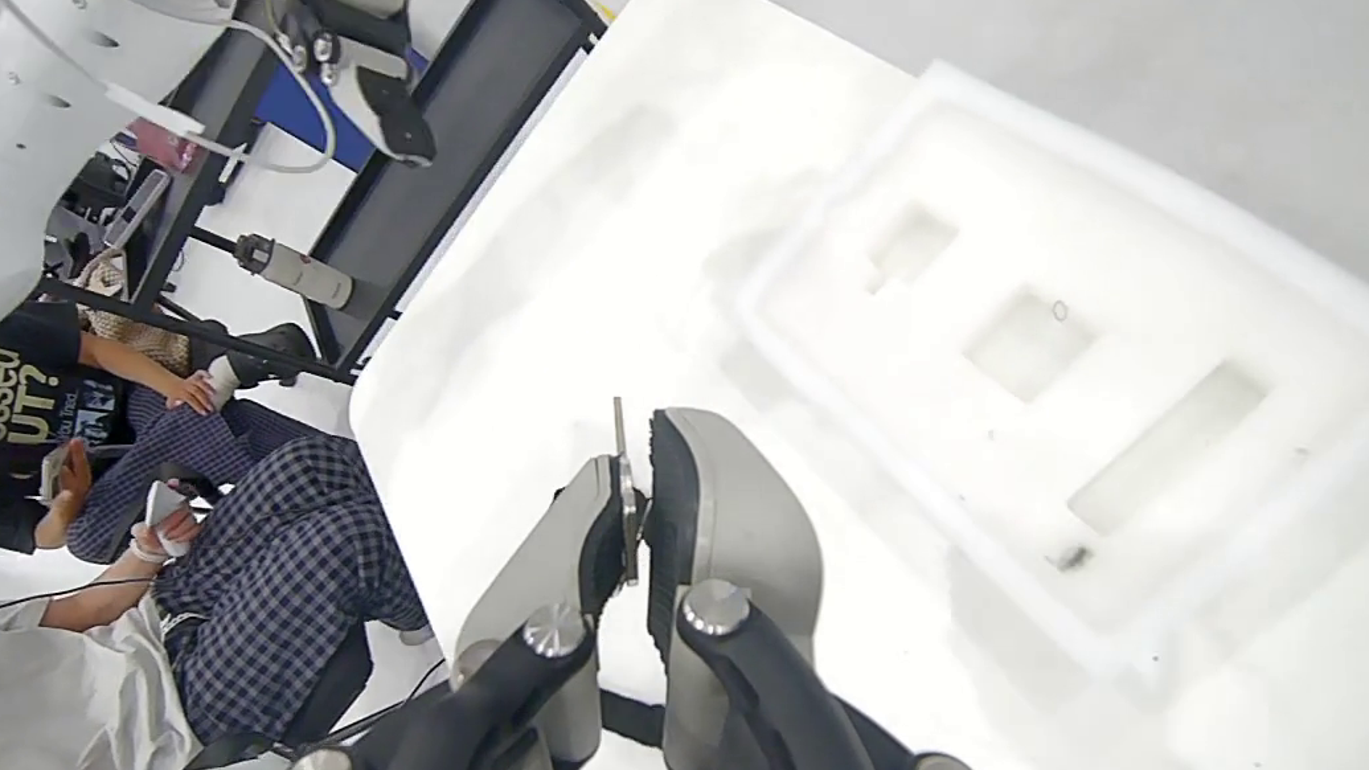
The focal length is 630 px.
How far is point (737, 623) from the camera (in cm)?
8.5
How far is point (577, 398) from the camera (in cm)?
54.8
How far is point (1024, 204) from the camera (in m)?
0.339
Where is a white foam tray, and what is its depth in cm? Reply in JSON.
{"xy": [1102, 372], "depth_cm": 30.7}
